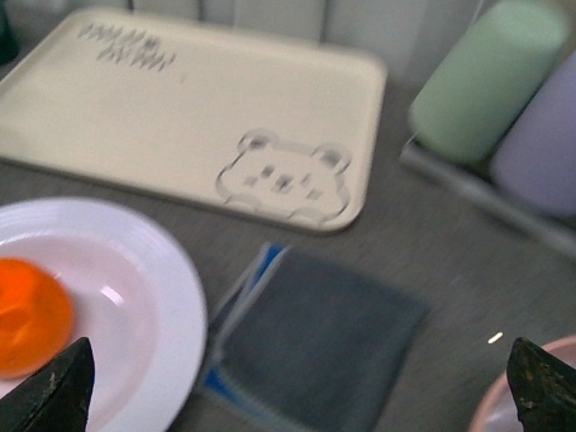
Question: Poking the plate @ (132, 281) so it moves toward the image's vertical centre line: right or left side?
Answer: left

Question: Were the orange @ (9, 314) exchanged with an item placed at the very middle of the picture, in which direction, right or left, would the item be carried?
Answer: left

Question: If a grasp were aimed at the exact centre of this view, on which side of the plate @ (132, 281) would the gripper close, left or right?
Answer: right

